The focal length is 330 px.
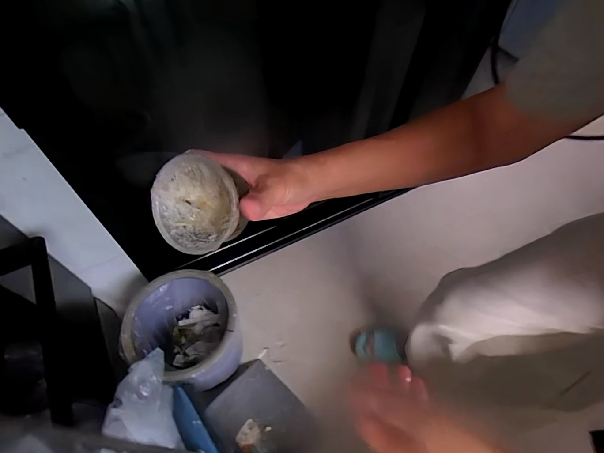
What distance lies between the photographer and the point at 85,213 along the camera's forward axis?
2.137ft

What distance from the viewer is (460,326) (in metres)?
0.611

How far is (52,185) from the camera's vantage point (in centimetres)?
56.9

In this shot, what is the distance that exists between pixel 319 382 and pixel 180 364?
381mm

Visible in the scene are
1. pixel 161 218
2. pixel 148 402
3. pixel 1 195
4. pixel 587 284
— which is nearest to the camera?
pixel 161 218

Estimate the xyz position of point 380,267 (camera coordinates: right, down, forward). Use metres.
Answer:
(0.302, 0.158, 1.275)

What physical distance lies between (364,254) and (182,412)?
2.707 feet

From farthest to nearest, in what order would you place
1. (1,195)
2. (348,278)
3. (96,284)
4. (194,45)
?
1. (194,45)
2. (348,278)
3. (96,284)
4. (1,195)

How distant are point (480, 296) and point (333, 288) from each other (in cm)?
70.2

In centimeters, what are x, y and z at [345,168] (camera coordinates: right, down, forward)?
(4.1, -5.5, 31.6)

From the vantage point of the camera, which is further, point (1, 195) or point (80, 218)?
point (80, 218)

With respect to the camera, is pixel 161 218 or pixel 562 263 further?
pixel 562 263

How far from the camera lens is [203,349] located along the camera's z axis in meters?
0.844

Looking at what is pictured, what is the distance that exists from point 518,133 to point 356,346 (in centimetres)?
81.4

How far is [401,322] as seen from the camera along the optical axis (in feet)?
4.145

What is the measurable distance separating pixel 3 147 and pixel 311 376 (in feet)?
2.789

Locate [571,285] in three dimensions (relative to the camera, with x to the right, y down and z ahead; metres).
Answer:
(0.383, 0.083, 0.473)

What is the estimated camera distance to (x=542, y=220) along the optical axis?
1201 millimetres

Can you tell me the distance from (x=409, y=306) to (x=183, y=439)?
3.082 ft

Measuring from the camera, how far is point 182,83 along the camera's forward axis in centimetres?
169.1

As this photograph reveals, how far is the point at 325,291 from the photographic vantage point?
1.217m

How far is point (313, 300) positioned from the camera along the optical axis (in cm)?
120.2

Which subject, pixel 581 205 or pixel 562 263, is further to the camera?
pixel 581 205
